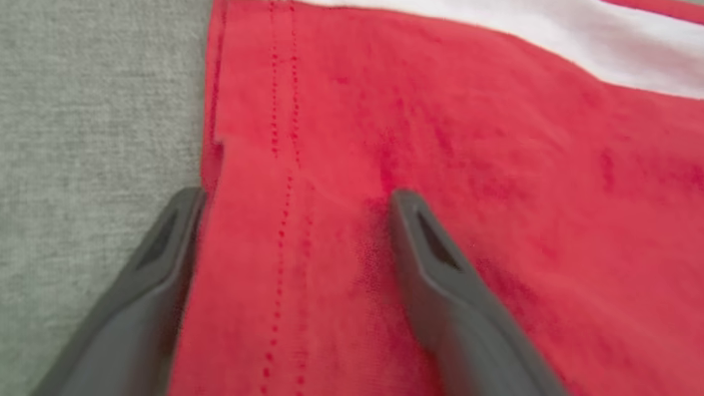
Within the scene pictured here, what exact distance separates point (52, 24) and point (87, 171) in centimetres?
4.5

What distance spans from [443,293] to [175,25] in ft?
0.323

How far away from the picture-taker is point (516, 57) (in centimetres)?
15.6

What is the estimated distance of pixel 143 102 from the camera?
112 mm

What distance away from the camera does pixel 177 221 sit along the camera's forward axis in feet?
0.291

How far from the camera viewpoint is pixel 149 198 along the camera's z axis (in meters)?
0.101

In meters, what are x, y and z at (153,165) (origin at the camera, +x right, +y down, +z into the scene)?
(-0.044, -0.007, 0.105)

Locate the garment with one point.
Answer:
(576, 224)

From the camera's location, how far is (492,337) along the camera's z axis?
7.3 cm

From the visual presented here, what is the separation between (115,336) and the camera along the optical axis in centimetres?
6.9

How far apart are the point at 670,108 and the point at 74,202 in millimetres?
183

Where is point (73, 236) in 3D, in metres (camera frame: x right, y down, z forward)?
(-0.054, 0.008, 0.093)

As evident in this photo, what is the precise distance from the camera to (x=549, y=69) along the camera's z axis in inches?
6.31

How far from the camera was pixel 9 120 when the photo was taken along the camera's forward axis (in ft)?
0.327
